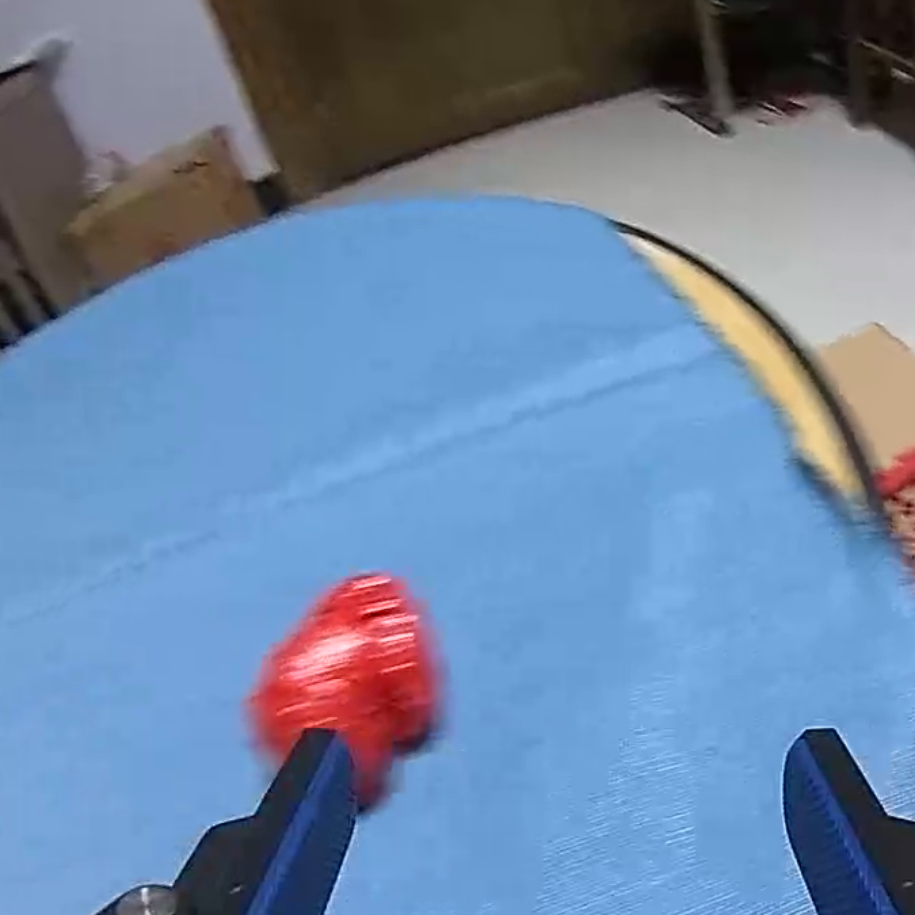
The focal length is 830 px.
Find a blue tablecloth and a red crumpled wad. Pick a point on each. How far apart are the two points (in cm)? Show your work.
Blue tablecloth: at (241, 468), depth ≈ 43.0 cm
Red crumpled wad: at (349, 670), depth ≈ 26.3 cm
Gap in the image plane ≈ 13.2 cm
Depth gap = 43.0 − 26.3 = 16.7 cm
Straight-line distance = √(gap in the image plane² + depth gap²) = √(13.2² + 16.7²) = 21.3 cm
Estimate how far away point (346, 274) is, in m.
0.568
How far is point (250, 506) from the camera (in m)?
0.406
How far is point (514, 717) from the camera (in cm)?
28.5
